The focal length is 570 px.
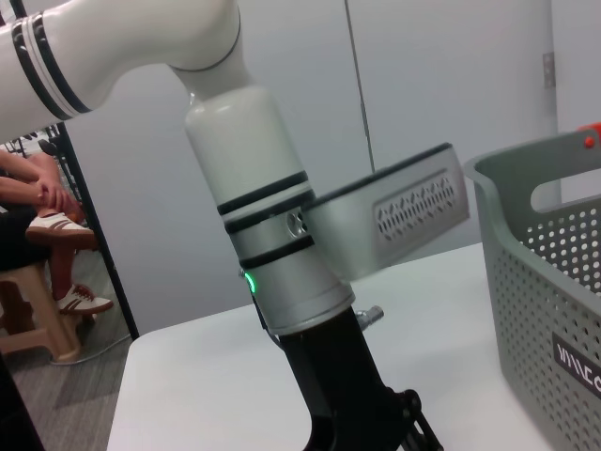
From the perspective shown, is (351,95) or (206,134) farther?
(351,95)

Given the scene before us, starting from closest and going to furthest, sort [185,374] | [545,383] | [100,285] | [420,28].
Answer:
[545,383]
[185,374]
[420,28]
[100,285]

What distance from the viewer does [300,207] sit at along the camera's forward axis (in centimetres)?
33.1

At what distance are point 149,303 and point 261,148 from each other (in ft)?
1.94

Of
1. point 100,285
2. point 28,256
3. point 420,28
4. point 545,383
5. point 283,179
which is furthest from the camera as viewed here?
point 100,285

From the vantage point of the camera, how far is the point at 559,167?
1.590ft

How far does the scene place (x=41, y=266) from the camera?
7.393 feet

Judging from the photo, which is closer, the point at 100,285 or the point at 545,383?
the point at 545,383

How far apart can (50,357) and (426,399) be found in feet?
7.36

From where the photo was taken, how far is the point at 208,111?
1.085 feet

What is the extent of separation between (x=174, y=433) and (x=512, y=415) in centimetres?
29.7

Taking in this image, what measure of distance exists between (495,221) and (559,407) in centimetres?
13.0

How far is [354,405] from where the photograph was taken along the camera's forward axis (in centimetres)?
35.1

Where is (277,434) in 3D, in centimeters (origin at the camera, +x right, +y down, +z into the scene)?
(-2.5, 17.9, 49.6)

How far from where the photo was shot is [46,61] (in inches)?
11.81

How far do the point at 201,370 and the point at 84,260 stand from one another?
295.6cm

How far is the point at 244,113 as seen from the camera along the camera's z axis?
330mm

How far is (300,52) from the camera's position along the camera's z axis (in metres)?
0.73

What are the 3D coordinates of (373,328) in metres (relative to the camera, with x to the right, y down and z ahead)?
(0.073, 0.109, 0.621)

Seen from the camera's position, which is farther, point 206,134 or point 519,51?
point 519,51

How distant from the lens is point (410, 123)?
2.543 ft

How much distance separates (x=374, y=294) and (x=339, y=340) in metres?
0.36

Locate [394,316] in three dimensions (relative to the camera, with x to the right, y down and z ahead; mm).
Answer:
(99, 98, 637)
